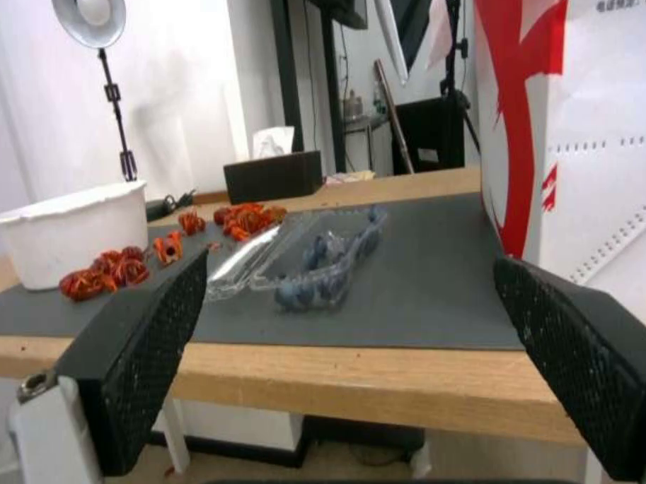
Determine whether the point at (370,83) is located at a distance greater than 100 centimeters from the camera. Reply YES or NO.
YES.
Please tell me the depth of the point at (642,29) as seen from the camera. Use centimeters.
About 18.5 centimeters.
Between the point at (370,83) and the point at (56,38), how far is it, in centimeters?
About 207.6 centimeters.
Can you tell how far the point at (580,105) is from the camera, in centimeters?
About 19.9 centimeters.
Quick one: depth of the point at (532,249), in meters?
About 0.235 meters.
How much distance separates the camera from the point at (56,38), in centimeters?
About 104.4 centimeters.
